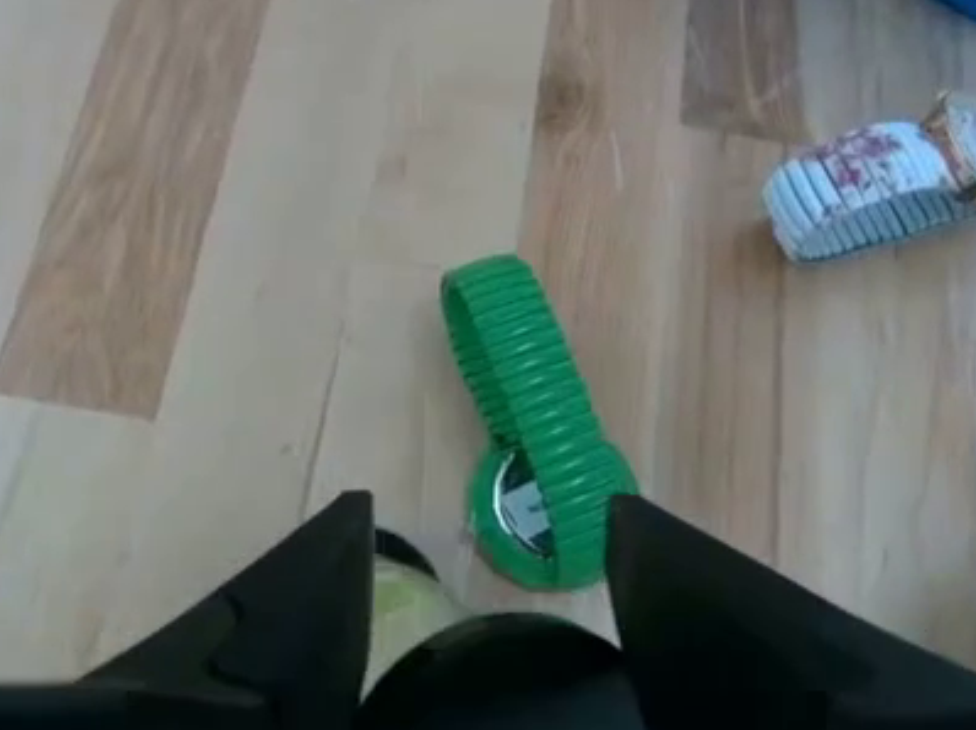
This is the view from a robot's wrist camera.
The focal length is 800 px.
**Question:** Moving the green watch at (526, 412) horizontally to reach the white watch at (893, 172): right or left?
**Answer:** Right.

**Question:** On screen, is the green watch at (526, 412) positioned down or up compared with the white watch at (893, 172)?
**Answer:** Down.

